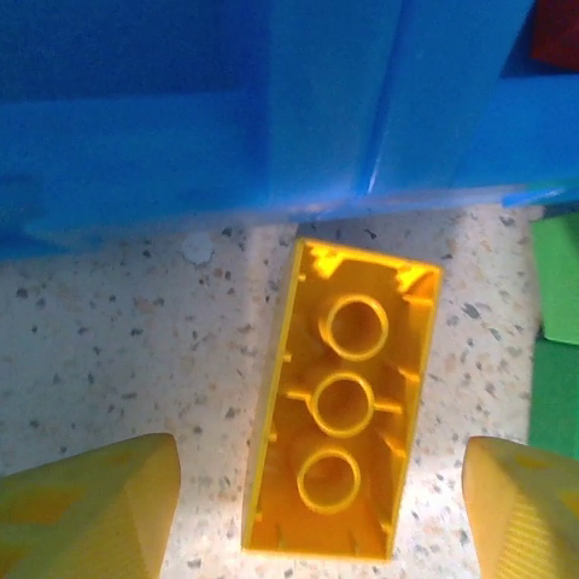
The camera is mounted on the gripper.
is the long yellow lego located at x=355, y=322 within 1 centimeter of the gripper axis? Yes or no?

No.

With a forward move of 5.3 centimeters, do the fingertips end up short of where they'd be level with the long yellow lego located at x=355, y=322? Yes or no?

No.

